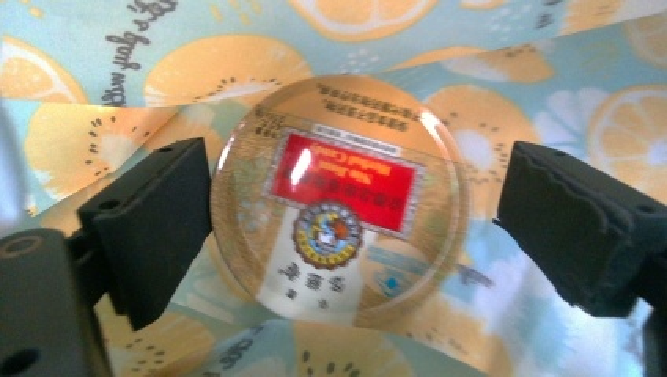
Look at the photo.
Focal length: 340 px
Input: Looking at the round tin, how wide is it?
Output: 0.066 m
